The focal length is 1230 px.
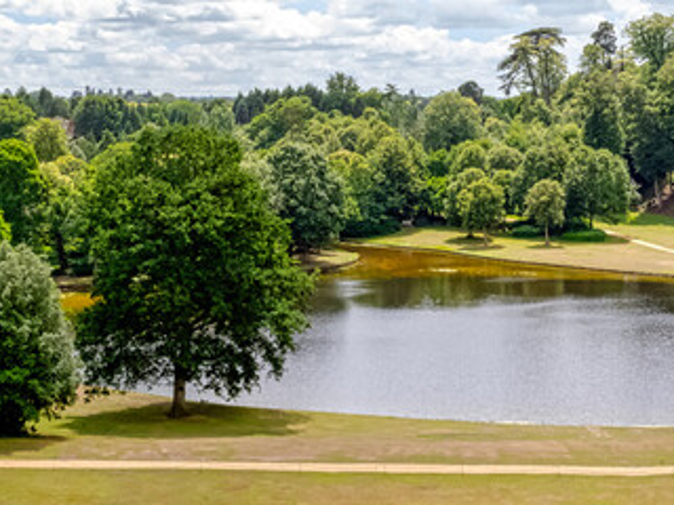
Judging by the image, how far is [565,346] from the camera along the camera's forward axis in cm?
5304

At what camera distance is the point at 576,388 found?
1744 inches

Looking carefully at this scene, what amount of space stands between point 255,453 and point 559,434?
30.5 feet

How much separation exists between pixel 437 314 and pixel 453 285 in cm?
1323

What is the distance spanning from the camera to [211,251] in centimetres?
3710

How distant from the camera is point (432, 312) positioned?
211ft

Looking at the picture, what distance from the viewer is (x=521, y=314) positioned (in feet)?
208

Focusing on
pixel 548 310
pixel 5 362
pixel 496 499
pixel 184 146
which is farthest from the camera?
pixel 548 310

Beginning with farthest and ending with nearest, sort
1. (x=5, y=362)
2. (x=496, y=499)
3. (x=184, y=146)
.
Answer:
1. (x=184, y=146)
2. (x=5, y=362)
3. (x=496, y=499)

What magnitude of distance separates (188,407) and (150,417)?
2013 millimetres

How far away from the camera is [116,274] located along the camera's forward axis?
121 ft

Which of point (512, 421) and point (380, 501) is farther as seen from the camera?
point (512, 421)

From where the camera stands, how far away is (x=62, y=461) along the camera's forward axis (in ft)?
93.1

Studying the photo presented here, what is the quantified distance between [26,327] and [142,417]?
24.1 ft

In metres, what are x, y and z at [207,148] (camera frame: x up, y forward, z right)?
(3.22, 38.54, -3.95)

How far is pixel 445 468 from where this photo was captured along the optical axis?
27227 mm

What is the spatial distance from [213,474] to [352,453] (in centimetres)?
353

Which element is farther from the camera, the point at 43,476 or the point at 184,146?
the point at 184,146

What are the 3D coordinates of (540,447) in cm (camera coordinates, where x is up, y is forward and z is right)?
(-471, 2931, 490)

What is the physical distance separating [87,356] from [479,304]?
3395 cm

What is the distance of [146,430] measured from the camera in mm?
35615

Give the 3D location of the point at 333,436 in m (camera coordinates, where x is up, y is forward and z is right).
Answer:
(-5.03, 33.71, -0.07)

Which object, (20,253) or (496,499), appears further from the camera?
(20,253)
